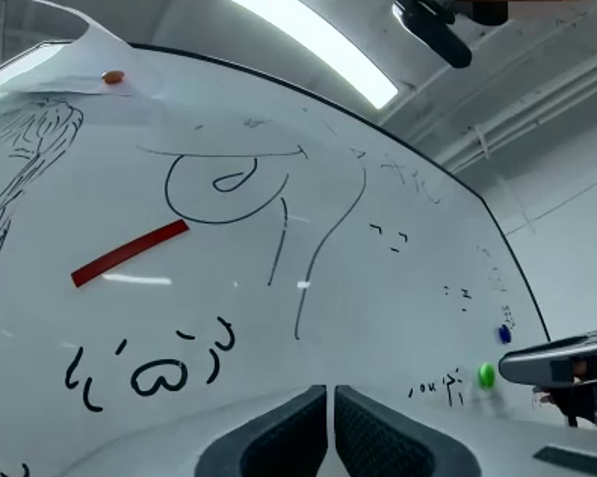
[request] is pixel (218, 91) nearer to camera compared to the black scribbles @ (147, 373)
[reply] No
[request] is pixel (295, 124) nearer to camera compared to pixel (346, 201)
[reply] No
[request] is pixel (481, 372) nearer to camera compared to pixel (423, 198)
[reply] Yes
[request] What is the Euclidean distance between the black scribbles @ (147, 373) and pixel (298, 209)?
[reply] 17.2 cm
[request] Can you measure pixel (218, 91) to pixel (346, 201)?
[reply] 24.1 cm
